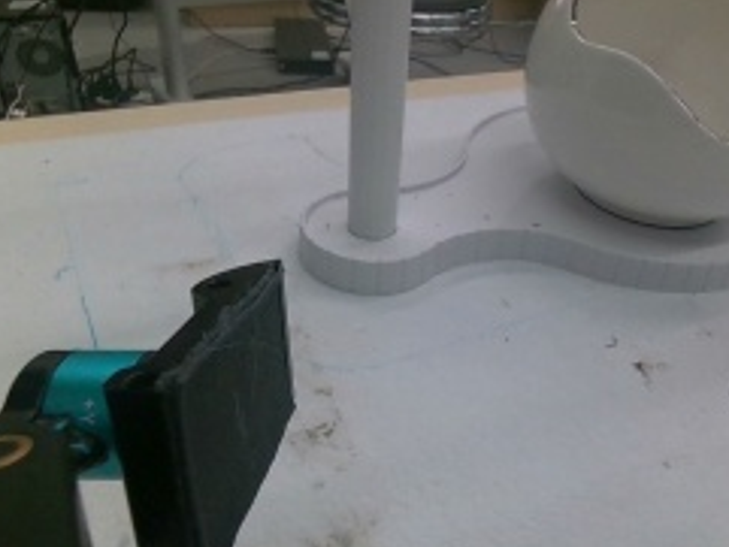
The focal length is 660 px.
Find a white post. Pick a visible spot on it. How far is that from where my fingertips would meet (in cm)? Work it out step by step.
Where the fingertips would meet: pixel (513, 339), depth ≈ 11.4 cm
White post: pixel (379, 167), depth ≈ 25.1 cm
Forward = object depth - fingertip depth = 25.1 - 11.4 = 13.7 cm
Right of the fingertips ≈ -3.9 cm
Down from the fingertips ≈ -5.7 cm
Distance = sqrt(forward^2 + right^2 + down^2) = sqrt(13.7^2 + (-3.9)^2 + (-5.7)^2) = 15.3 cm
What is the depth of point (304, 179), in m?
0.324
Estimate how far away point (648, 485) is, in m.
0.203
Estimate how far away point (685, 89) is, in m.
0.340
